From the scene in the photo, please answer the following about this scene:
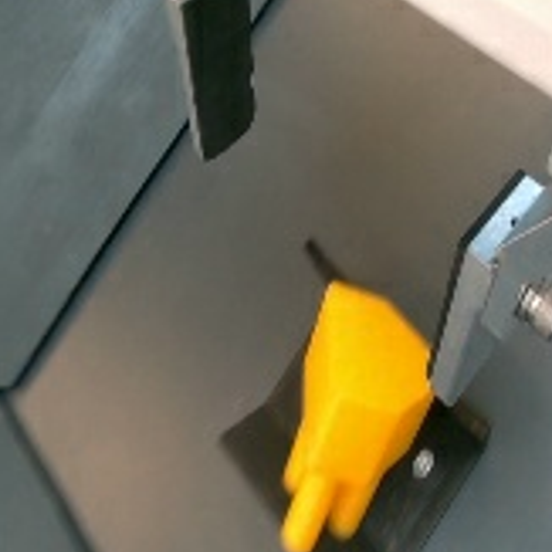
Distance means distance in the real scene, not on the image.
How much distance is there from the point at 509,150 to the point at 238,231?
190mm

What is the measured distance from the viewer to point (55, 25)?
398 millimetres

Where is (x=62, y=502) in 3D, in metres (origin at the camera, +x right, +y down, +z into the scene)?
(-0.159, 0.127, 0.391)

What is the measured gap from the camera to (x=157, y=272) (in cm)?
41.0

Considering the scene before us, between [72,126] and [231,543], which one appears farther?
[72,126]

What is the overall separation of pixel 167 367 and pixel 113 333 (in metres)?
0.054

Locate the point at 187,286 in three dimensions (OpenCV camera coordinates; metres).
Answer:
(-0.065, 0.006, 0.398)

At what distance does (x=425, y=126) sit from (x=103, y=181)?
0.794 feet

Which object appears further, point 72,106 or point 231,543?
point 72,106

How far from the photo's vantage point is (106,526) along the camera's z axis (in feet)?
1.227

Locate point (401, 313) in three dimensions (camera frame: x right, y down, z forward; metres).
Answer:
(0.081, 0.018, 0.339)

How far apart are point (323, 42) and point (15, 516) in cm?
34.3

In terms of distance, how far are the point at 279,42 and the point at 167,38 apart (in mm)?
85

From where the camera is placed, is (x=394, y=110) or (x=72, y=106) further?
(x=72, y=106)

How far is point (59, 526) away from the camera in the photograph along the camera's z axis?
0.375 m

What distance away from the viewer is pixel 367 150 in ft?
1.229

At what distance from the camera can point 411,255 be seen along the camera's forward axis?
13.61 inches

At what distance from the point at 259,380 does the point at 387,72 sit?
0.188m

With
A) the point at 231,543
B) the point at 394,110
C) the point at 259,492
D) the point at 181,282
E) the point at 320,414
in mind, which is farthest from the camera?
the point at 181,282

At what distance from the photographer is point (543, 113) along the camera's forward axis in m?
0.338

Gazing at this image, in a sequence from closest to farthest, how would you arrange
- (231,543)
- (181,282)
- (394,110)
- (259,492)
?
(259,492), (231,543), (394,110), (181,282)

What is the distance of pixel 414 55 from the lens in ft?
1.244

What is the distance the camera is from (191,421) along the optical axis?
37.1 centimetres
